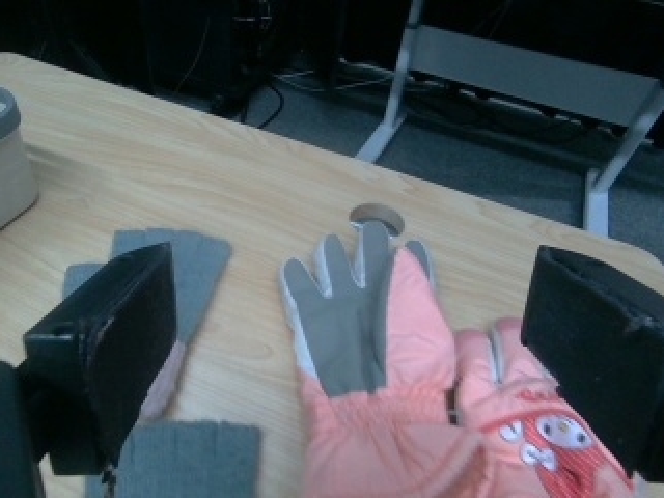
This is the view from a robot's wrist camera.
- Find the depth of the grey-palmed glove @ (360, 320). Report lengths in inches. Format: JSON
- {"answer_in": 11}
- Looking at this photo, what's the depth of the spot at pixel (279, 409) (inches)? Format: JSON
- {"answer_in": 11}
- Which lies at the greater depth: the spot at pixel (478, 189) or the spot at pixel (210, 349)? Format: JSON
- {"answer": "spot at pixel (478, 189)"}
